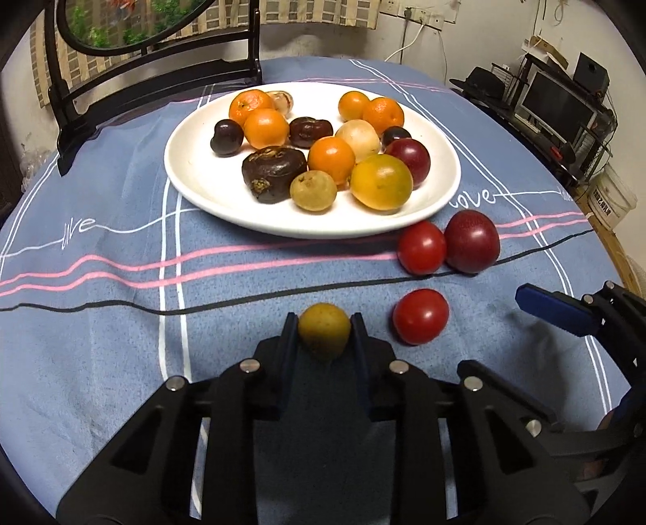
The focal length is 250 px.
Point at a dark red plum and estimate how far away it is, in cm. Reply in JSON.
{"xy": [472, 242], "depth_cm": 13.1}
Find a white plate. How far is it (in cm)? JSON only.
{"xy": [194, 177], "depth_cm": 16.3}
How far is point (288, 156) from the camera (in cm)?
15.5
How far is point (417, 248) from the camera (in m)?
0.136
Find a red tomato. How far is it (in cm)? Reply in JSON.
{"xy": [420, 316], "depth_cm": 11.2}
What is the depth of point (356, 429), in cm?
9.7
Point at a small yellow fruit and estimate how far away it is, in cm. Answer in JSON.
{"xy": [324, 329], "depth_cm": 10.5}
